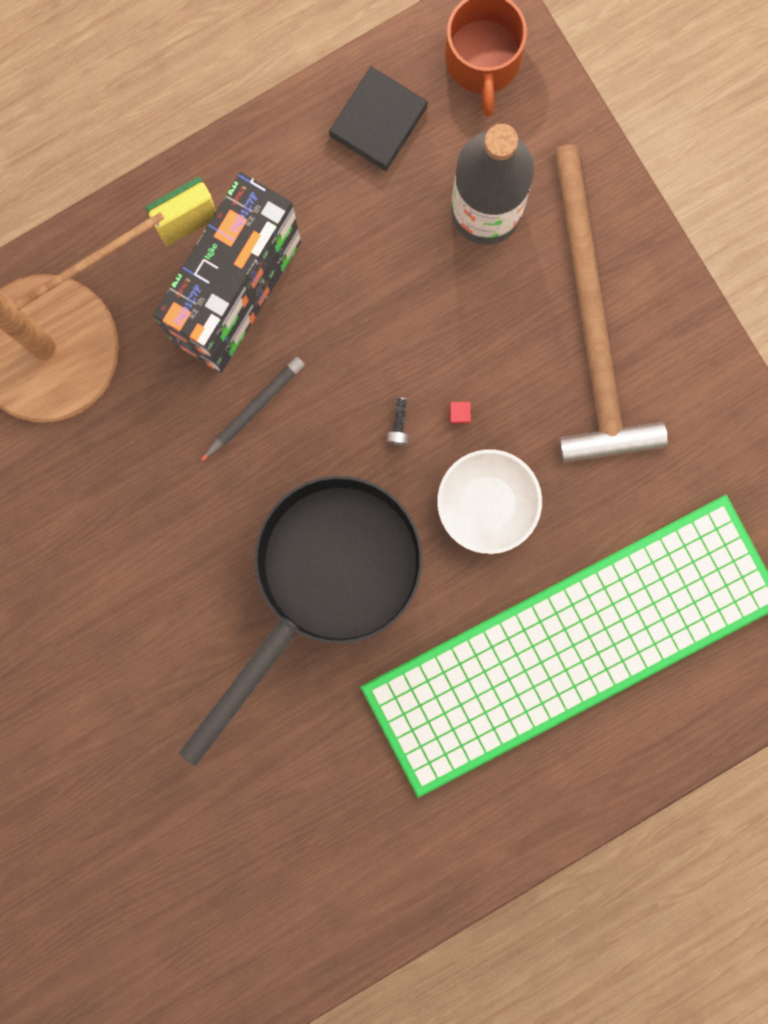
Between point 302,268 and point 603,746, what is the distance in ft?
1.962

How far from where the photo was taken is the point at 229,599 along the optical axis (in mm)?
2156

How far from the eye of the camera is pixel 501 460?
214.3cm

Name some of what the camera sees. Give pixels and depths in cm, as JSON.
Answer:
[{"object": "box", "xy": [378, 118], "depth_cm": 216.2}, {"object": "cube", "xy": [460, 412], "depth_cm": 214.8}]

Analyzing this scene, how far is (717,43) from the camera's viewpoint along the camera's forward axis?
3.131m

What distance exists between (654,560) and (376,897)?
457 millimetres

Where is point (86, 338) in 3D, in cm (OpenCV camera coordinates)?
(-31.5, -18.3, 216.1)

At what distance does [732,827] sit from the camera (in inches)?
120.17

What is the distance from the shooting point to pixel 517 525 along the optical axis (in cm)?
214.8

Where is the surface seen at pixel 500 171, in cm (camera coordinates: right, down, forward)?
(11.1, -32.3, 194.0)

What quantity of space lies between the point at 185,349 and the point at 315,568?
267 mm

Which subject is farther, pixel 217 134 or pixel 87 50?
pixel 87 50

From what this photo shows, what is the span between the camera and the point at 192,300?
1975 mm

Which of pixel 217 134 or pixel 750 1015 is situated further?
pixel 750 1015

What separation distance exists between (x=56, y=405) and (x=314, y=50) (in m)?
1.169

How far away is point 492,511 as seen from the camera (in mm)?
2157

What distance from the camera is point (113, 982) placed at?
213.0 cm
